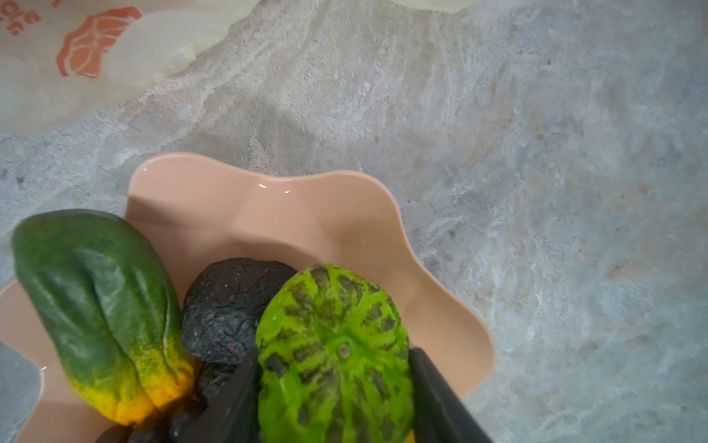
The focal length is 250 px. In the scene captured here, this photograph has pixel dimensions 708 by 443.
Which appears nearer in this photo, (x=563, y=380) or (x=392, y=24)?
(x=392, y=24)

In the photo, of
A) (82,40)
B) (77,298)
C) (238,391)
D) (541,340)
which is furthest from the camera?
(541,340)

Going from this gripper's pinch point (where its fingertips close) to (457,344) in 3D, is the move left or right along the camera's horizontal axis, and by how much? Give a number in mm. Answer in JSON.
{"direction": "right", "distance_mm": 64}

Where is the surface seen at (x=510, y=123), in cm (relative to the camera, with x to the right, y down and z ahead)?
(13.0, -6.9, 18.7)

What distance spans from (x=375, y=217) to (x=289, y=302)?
0.066 metres

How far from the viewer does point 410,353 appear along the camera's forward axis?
0.270ft

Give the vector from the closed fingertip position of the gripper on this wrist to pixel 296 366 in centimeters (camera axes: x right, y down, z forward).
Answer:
(-1.3, -1.1, -2.1)

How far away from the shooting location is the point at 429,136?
0.185m

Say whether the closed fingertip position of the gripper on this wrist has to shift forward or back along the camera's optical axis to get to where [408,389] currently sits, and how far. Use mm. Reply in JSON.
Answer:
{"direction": "back", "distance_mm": 22}

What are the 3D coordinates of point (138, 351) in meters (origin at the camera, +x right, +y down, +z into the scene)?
(-0.097, 0.059, 0.120)

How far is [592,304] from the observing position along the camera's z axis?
0.653 feet

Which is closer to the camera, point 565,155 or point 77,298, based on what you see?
point 77,298

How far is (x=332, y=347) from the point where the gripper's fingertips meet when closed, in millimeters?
21

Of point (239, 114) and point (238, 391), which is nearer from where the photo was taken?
point (238, 391)

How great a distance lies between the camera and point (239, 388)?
6.8 centimetres

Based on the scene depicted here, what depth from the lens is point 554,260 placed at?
19.5 cm

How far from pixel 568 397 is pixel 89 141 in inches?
16.23

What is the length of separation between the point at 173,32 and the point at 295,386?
0.221m

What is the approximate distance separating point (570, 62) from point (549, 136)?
0.052m

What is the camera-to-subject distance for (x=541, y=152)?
189 millimetres

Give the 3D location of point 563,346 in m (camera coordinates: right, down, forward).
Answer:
(0.183, 0.094, 0.200)

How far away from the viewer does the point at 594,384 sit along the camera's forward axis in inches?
8.02

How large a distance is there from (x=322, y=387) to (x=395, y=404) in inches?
0.87

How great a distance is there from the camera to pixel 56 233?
0.102m

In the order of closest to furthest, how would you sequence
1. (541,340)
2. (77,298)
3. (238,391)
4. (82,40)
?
(238,391), (77,298), (82,40), (541,340)

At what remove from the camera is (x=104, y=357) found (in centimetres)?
11.2

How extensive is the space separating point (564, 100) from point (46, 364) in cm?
36.1
